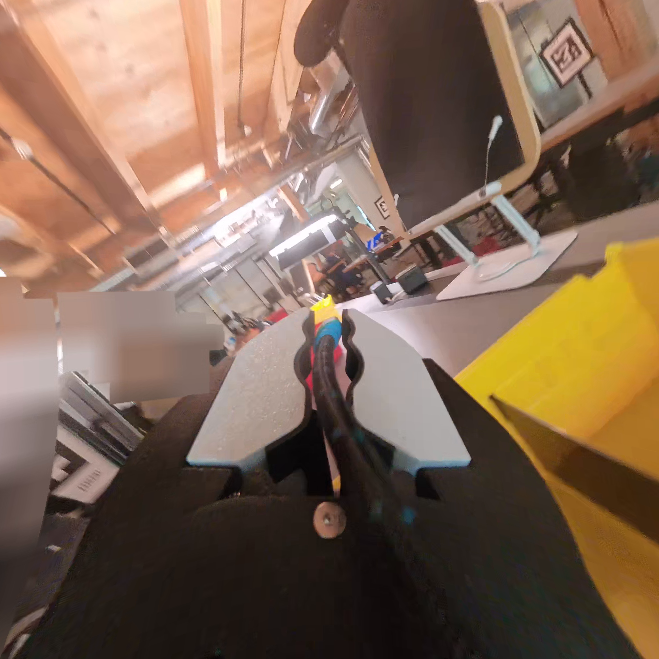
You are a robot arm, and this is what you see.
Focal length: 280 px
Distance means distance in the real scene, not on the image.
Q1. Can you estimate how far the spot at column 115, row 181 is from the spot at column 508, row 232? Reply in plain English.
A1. About 480 cm apart.

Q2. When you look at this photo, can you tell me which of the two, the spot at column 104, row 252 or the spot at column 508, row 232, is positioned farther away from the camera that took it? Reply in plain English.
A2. the spot at column 104, row 252

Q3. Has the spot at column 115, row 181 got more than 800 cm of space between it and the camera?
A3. No.

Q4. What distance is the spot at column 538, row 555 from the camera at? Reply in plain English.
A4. The camera is 5 cm from the spot at column 538, row 555.

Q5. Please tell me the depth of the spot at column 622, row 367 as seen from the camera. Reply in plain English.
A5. Roughly 21 cm.

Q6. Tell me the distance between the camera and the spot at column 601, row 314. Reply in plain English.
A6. 20 cm, roughly.

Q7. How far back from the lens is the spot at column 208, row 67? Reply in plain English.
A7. It's about 273 cm away.

